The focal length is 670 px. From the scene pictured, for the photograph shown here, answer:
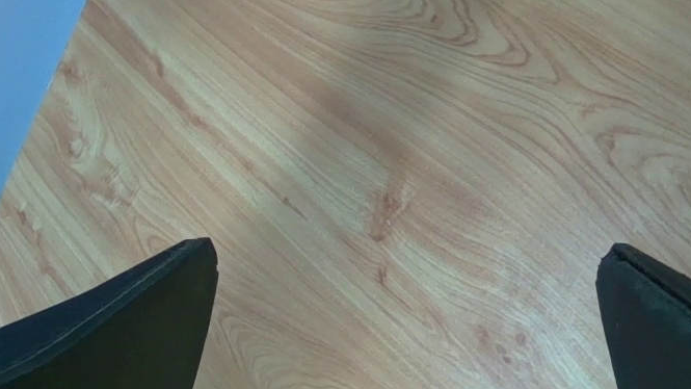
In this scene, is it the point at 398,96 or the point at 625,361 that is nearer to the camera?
the point at 625,361

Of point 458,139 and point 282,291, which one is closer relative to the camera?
point 458,139

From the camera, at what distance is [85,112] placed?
1.665ft

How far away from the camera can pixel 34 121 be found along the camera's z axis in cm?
55.0

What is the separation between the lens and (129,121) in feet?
1.553

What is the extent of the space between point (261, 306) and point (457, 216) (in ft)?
0.438

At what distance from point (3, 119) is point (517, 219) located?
0.482 m

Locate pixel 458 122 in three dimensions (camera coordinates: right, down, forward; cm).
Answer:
(5.5, -3.4, 31.6)

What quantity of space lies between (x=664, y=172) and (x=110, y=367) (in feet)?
0.741

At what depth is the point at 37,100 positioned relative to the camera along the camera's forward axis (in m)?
0.601

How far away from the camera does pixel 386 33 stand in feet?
1.137

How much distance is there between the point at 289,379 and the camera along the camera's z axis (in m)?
0.367

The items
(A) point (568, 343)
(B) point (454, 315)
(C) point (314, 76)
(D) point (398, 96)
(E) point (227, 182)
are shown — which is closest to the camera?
(A) point (568, 343)

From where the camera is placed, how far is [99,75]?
0.501m

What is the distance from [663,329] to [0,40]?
22.47 inches

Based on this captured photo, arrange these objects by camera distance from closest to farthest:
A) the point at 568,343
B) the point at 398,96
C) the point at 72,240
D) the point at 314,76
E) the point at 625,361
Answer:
the point at 625,361
the point at 568,343
the point at 398,96
the point at 314,76
the point at 72,240

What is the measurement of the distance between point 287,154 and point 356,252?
0.242ft

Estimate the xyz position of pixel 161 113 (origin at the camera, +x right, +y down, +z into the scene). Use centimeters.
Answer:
(-12.0, -5.3, 45.3)

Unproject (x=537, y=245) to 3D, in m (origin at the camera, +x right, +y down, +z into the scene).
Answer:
(0.084, 0.022, 0.287)

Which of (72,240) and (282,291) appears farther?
(72,240)

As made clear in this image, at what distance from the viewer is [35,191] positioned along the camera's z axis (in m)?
0.540

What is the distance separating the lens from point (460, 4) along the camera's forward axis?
0.320 meters

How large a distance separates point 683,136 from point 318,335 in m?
0.204
